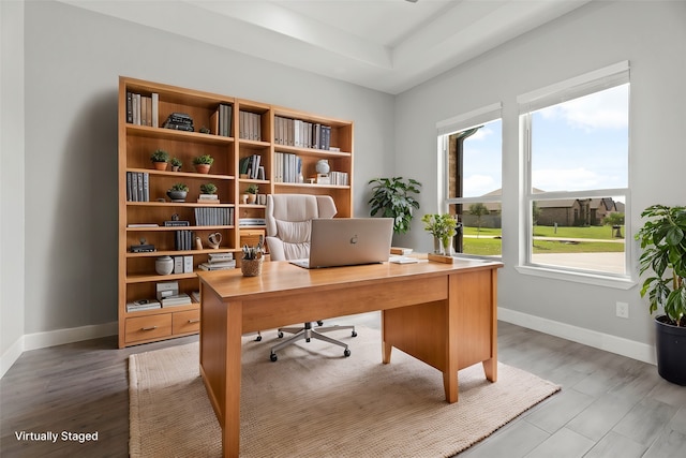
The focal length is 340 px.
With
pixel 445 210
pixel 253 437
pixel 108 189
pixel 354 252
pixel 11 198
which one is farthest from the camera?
pixel 445 210

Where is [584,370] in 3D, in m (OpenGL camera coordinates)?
(1.59, -0.93, -2.24)

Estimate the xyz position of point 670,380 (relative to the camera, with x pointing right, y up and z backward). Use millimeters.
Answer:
(1992, -919, -2068)

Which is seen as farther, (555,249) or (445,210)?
(445,210)

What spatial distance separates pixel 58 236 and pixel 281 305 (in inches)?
93.8

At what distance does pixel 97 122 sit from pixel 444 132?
11.3ft

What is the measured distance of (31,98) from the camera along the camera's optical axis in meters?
2.59

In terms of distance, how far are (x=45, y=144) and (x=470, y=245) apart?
405cm

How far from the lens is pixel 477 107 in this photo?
3.59m

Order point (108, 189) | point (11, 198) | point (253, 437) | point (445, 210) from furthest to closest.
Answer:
point (445, 210) → point (108, 189) → point (11, 198) → point (253, 437)

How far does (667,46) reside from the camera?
231cm

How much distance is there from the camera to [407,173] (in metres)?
4.54

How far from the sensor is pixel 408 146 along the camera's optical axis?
177 inches

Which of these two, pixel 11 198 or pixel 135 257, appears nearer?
pixel 11 198

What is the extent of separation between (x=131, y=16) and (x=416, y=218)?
3.58m

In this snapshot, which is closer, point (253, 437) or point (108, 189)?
point (253, 437)

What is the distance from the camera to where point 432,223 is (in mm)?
2133

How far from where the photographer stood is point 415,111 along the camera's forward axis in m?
4.38

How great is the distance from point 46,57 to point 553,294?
4.57 metres

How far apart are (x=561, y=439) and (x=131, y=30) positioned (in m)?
4.14

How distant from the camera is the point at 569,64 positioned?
282cm

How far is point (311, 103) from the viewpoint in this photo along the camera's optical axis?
398cm

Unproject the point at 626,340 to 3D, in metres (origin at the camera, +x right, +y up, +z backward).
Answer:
(2.08, -0.82, -2.49)
